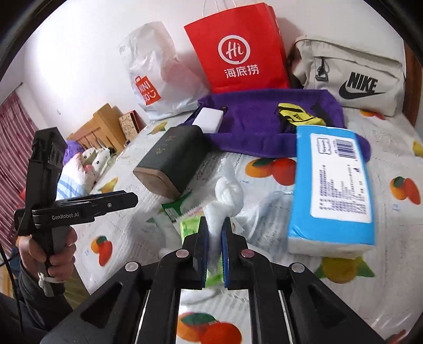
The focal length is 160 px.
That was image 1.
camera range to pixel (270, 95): 361 millimeters
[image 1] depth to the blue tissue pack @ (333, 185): 125 millimeters
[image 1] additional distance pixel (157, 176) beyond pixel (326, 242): 120 millimeters
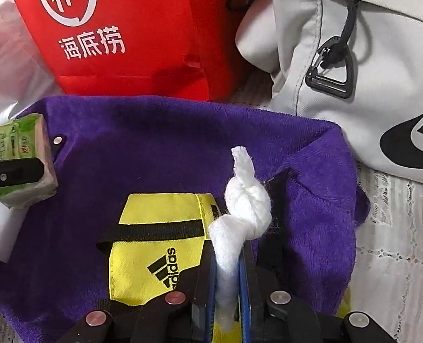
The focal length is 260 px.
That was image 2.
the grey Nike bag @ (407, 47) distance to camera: 100 millimeters
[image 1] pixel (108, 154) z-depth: 1071 millimeters
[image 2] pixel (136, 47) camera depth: 186 millimeters
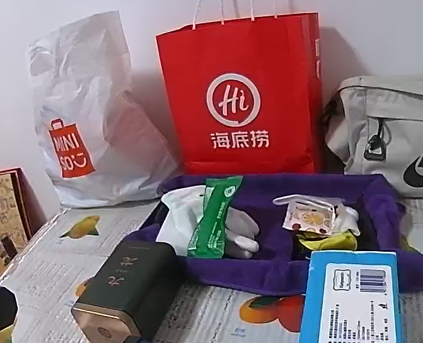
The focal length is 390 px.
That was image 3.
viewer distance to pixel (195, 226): 498 millimeters
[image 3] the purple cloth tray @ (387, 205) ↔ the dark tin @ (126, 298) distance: 338 millimeters
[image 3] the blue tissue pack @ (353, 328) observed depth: 284 millimeters
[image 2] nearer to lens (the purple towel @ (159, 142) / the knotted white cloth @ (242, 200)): the knotted white cloth
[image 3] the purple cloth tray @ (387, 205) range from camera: 462 millimeters
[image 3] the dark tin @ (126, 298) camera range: 377 millimeters
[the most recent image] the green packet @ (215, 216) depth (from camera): 487 millimeters
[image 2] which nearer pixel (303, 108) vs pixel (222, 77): pixel (303, 108)
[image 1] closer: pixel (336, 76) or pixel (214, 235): pixel (214, 235)
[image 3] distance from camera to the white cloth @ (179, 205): 511 millimeters
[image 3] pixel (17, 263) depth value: 604 millimeters
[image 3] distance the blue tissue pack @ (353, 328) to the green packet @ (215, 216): 241 millimeters
